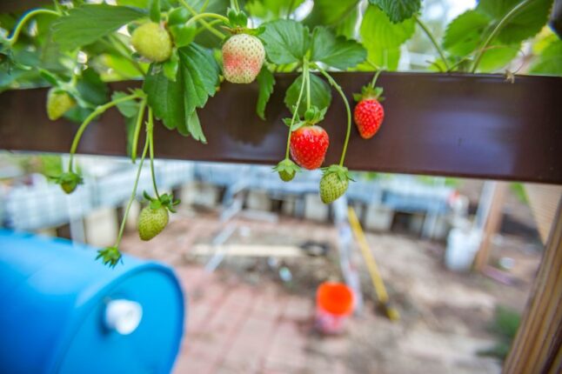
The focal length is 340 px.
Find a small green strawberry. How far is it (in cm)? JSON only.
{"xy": [155, 216], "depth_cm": 21.3}
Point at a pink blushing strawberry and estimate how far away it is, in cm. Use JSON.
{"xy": [243, 58], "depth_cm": 18.8}
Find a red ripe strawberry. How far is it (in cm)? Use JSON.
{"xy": [369, 110], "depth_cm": 20.8}
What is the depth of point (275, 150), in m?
0.23
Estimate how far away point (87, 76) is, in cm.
25.4
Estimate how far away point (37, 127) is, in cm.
27.5
